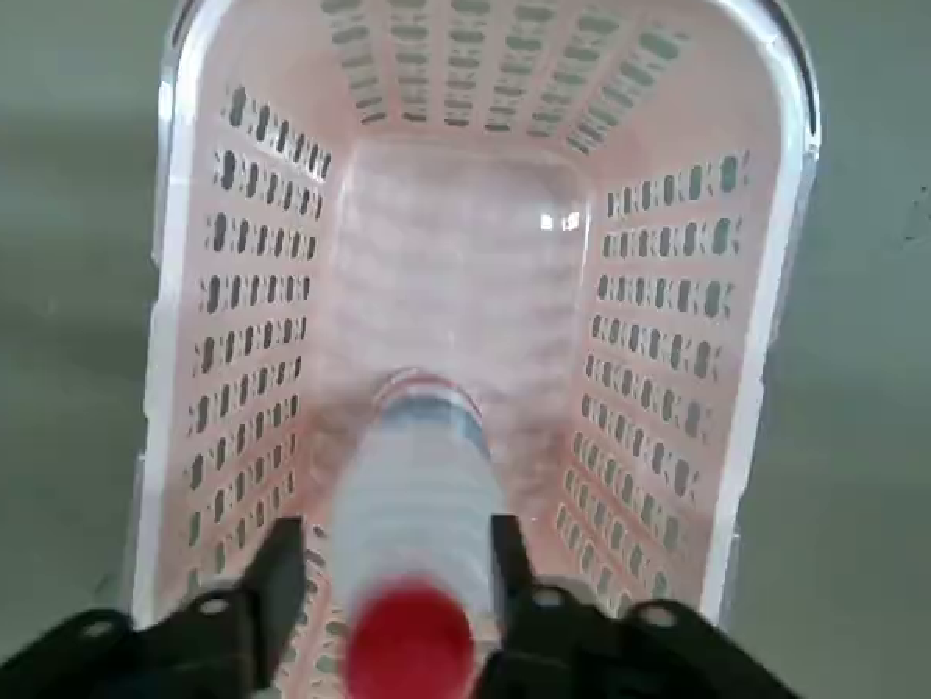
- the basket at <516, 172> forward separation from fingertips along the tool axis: 0.208 metres
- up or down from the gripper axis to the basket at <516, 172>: up
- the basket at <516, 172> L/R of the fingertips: right
